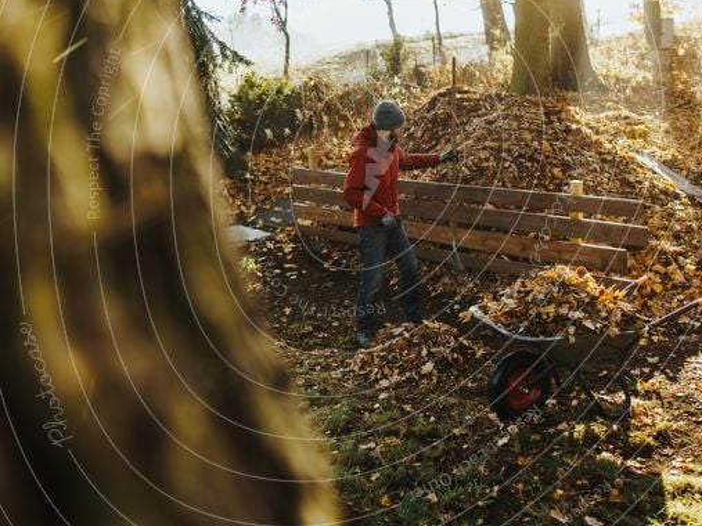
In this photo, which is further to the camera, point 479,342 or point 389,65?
point 389,65

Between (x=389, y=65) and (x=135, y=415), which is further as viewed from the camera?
(x=389, y=65)

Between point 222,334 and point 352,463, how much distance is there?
6.11 ft

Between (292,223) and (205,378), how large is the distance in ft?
13.9

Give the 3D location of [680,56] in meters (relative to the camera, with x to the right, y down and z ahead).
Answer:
(7.53, -4.72, 14.16)

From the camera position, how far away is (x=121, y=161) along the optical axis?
6.80ft

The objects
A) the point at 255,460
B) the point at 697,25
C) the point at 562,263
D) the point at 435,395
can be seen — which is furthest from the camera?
the point at 697,25

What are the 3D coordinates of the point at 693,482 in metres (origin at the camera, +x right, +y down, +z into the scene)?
(1.83, 1.17, 3.50)

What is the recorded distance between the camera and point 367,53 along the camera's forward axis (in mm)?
7598

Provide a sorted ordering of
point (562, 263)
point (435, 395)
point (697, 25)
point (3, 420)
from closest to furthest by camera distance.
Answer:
1. point (3, 420)
2. point (435, 395)
3. point (562, 263)
4. point (697, 25)

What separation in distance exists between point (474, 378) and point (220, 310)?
2591mm

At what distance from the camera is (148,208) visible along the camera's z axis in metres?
2.10

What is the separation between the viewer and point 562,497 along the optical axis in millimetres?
3478

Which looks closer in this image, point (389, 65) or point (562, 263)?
point (562, 263)

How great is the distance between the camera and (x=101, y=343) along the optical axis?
222cm

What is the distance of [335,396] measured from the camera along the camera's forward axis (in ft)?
15.0

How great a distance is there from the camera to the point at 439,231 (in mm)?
5727

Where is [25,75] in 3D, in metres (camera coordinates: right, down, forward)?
(-0.96, -0.55, 1.91)

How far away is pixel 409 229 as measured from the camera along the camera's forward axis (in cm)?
585

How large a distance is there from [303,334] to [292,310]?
357 mm

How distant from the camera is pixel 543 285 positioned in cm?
418

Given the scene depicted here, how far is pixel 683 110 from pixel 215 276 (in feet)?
35.8

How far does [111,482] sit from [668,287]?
4.87m
